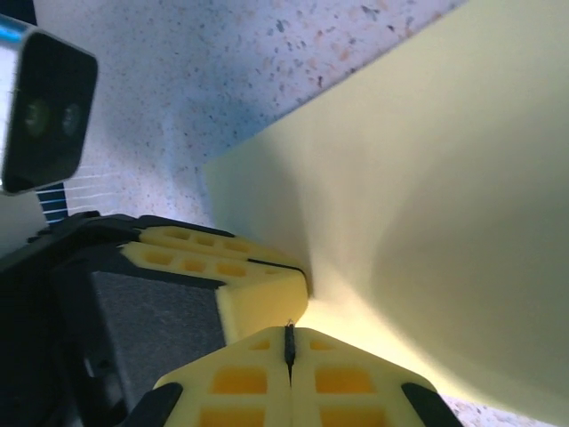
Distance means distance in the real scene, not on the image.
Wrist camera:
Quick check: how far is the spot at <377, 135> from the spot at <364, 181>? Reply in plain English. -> From the spot at <377, 135> to the spot at <364, 181> it is 1.5 cm.
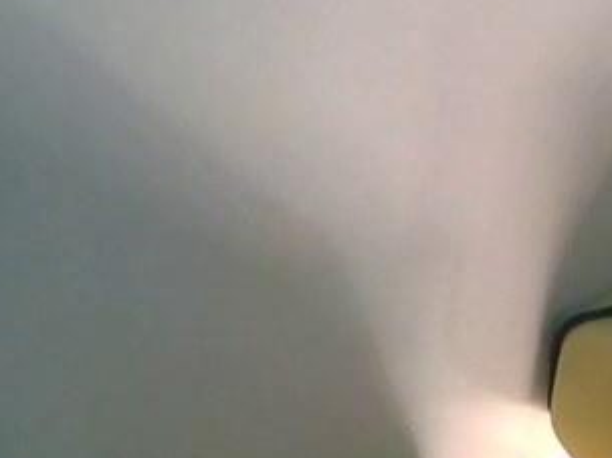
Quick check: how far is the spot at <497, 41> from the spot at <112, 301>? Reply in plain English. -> From the spot at <497, 41> to the spot at <112, 301> it is 4.5 cm.
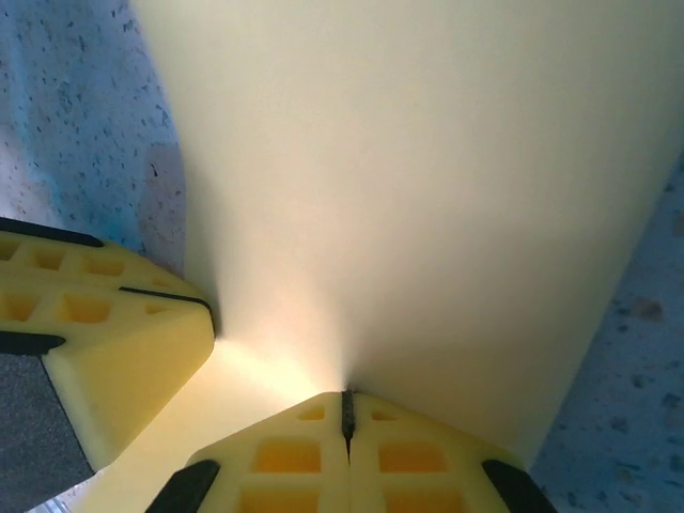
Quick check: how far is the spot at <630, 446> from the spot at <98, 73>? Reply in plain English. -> From the spot at <630, 446> to the spot at <98, 73> it is 14.1 cm.
